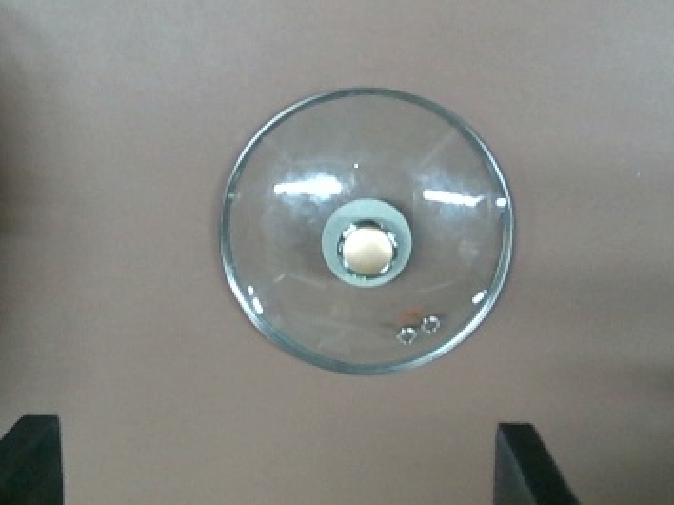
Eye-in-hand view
How wide does the lid near (368, 214) measure? Round it.
24cm

Give me the range from the camera to the lid near (368, 214). Round it.
57cm

